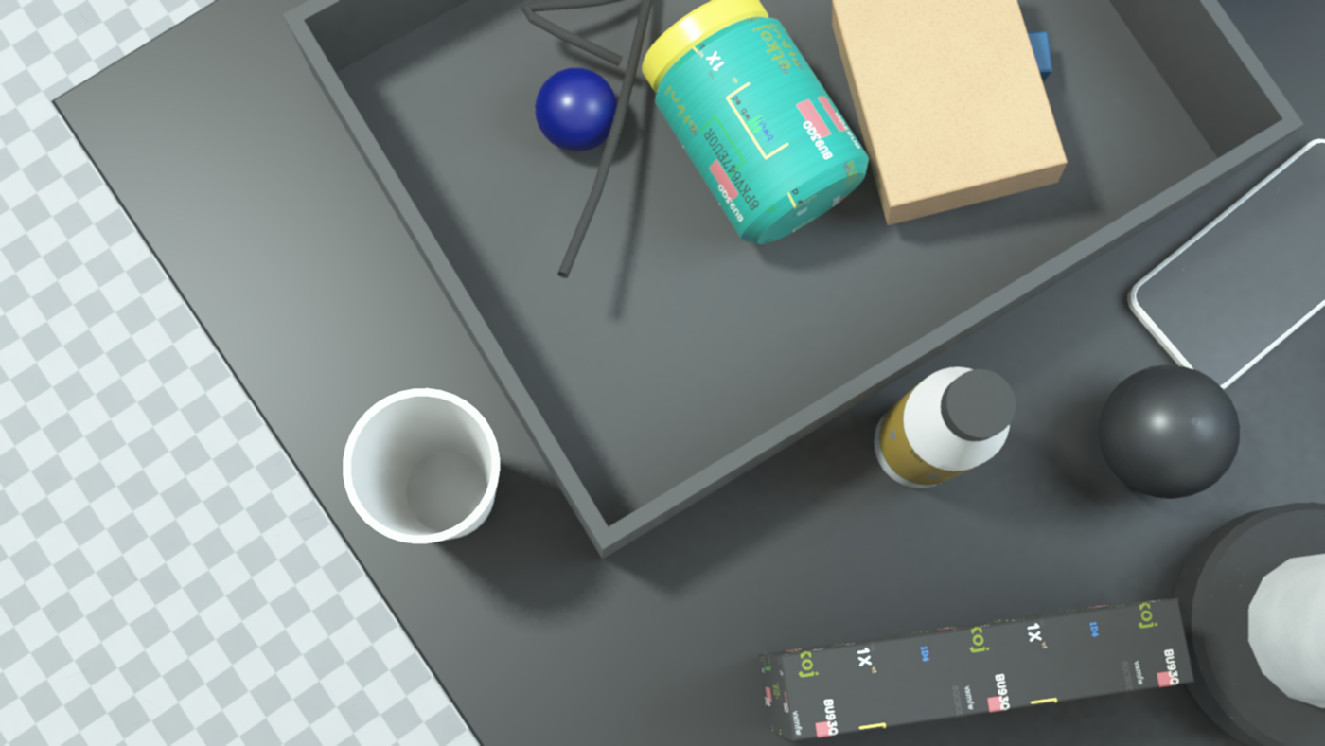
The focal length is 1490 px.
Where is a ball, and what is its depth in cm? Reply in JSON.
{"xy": [1169, 432], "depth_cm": 71.2}
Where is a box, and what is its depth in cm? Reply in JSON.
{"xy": [975, 668], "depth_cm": 65.9}
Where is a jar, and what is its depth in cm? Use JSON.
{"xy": [753, 118], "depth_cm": 71.8}
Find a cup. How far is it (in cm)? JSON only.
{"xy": [422, 467], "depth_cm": 75.4}
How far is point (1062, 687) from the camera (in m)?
0.66
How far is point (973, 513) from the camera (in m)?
0.77
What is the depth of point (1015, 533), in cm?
76.5
